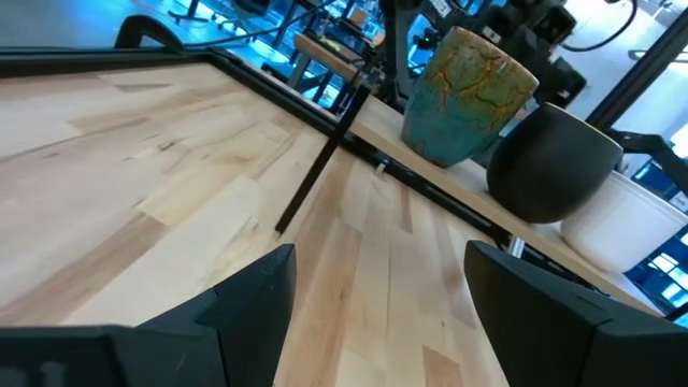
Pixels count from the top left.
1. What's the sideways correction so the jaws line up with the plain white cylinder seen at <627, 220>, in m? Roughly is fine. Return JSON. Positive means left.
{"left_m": -0.29}
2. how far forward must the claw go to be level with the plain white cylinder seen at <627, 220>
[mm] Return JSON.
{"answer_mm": 239}
